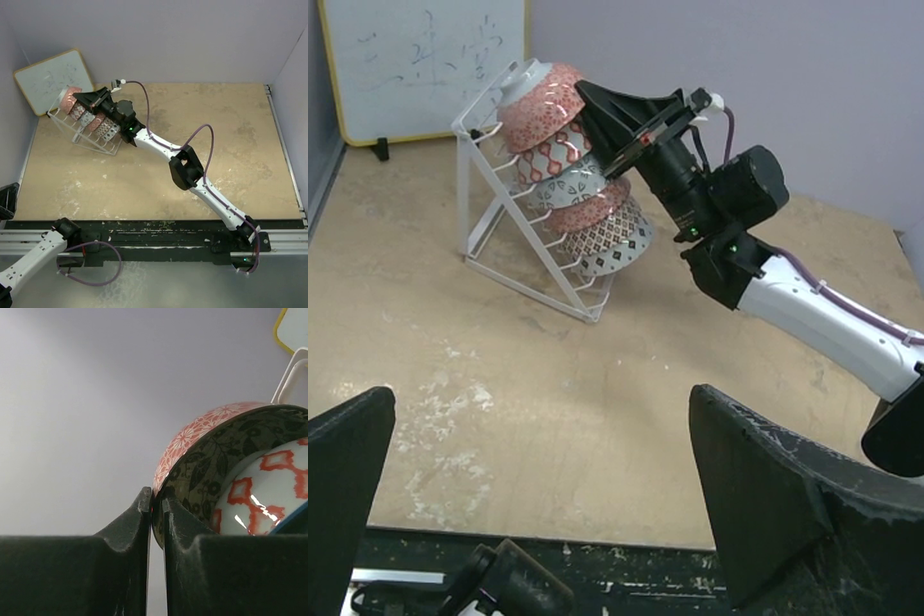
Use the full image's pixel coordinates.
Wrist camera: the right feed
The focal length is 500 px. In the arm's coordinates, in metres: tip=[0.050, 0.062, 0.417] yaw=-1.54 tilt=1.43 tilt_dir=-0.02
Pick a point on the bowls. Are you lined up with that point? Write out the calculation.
Bowls: pixel (575, 180)
Going straight down, the gripper lands at: (421, 569)
Error right in the picture ≈ 0.092 m
Error up in the picture ≈ 0.363 m
Picture right, in the arm's axes = (cos(yaw), sin(yaw)) = (cos(-1.54), sin(-1.54)) = (0.031, -1.000)
Picture up, in the arm's axes = (-sin(yaw), cos(yaw)) = (1.000, 0.031)
Move = error right * picture right + error up * picture up = 0.092 * (0.031, -1.000) + 0.363 * (1.000, 0.031) = (0.366, -0.081) m
Target = tip + move = (0.050, 0.062) + (0.366, -0.081) = (0.416, -0.019) m
Length of the move = sqrt(0.366^2 + (-0.081)^2) = 0.375 m
Lined up (within 0.02 m)? 0.375 >= 0.02, so no
